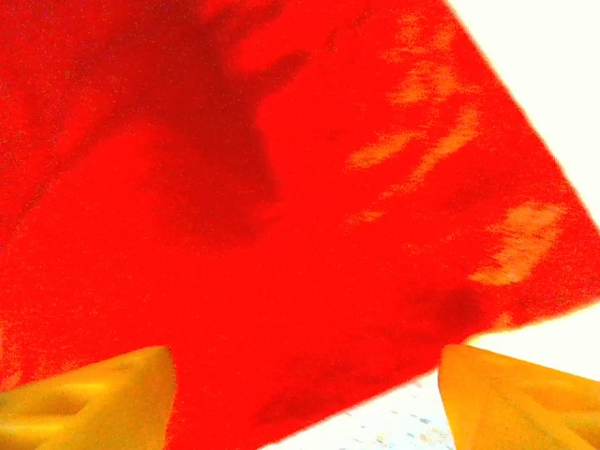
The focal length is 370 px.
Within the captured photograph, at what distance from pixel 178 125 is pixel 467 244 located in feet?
0.294

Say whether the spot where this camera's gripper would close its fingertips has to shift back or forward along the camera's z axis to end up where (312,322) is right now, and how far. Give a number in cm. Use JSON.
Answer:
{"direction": "forward", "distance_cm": 2.5}

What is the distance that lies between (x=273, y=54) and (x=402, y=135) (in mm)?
41

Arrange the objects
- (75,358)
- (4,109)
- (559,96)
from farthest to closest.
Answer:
(75,358)
(4,109)
(559,96)

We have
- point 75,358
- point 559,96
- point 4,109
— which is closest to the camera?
point 559,96

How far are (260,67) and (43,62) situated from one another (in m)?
0.071

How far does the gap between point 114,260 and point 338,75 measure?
0.318 feet

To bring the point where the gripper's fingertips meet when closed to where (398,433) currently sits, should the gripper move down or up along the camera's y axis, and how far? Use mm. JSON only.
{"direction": "down", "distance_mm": 36}

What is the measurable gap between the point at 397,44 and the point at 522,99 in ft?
0.110

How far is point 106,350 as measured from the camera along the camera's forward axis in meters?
0.142

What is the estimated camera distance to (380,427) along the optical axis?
126mm

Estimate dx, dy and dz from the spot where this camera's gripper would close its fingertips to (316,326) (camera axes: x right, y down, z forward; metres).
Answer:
(0.003, -0.003, 0.026)

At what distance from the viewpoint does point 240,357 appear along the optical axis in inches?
5.08

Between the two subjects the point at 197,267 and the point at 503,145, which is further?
the point at 197,267

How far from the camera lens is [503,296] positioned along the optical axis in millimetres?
101

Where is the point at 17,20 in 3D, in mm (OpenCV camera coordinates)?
(-86, -63, 111)

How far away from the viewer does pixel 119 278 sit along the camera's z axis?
0.130m

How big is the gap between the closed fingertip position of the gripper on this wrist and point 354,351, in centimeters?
2.9

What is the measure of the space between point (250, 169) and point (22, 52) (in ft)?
0.269

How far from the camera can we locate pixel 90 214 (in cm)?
12.6

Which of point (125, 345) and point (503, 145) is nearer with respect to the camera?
point (503, 145)

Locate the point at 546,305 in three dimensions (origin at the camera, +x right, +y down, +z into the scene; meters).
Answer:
(0.067, 0.021, 0.099)

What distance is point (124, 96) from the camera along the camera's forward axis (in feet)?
0.361

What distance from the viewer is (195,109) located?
4.18 inches

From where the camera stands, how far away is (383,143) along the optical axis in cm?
9.8

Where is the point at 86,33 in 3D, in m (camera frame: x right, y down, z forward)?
(-0.064, -0.058, 0.107)
